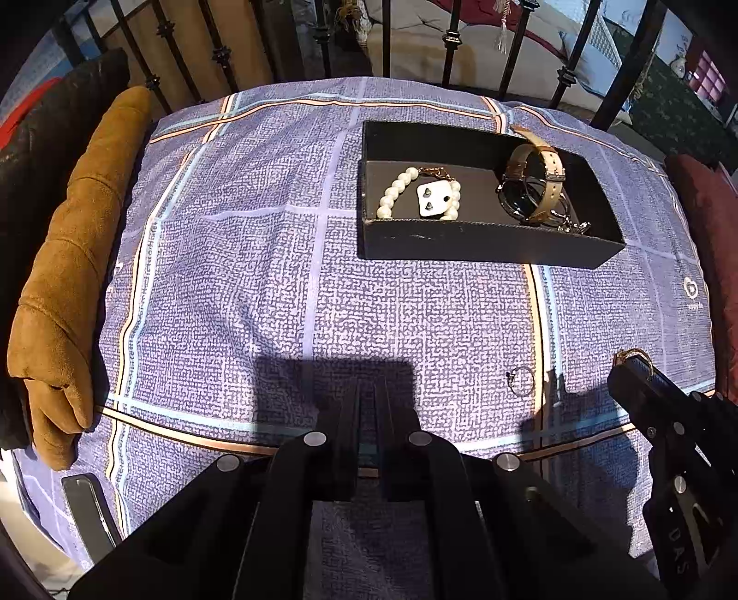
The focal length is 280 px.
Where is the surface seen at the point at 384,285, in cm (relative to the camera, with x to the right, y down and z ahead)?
(1.0, -1.5, 17.6)

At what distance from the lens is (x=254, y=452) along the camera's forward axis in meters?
0.14

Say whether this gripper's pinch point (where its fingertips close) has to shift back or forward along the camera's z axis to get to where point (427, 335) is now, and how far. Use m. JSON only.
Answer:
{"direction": "forward", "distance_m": 0.035}

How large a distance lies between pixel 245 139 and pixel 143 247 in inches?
5.48

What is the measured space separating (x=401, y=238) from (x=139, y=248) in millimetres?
214

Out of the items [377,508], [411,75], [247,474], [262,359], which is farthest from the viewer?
[411,75]

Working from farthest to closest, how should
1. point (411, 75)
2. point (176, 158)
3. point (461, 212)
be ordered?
1. point (411, 75)
2. point (176, 158)
3. point (461, 212)

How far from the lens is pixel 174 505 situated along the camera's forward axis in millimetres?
45

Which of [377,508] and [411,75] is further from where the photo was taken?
[411,75]

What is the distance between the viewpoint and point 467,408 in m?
0.15

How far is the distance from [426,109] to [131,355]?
34.6 centimetres

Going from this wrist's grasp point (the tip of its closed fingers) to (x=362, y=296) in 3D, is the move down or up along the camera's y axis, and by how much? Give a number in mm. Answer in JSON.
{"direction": "up", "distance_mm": 44}

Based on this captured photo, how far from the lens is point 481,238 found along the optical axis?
6.05 inches

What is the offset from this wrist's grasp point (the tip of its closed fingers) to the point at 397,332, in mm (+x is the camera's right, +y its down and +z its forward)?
(17, -22, 36)

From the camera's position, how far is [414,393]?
0.15 meters

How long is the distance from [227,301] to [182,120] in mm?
296

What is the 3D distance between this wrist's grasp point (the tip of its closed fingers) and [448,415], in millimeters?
55

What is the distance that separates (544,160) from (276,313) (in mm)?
205

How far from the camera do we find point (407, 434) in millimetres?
82

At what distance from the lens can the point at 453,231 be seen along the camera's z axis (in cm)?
14.9

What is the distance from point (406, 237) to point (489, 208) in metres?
0.09

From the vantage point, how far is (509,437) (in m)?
0.14

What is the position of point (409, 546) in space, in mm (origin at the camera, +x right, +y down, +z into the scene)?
(23, 136, 120)

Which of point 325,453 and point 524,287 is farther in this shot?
point 524,287

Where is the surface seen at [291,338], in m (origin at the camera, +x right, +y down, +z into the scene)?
(-0.046, 0.016, 0.163)

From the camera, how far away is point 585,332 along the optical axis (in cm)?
16.6
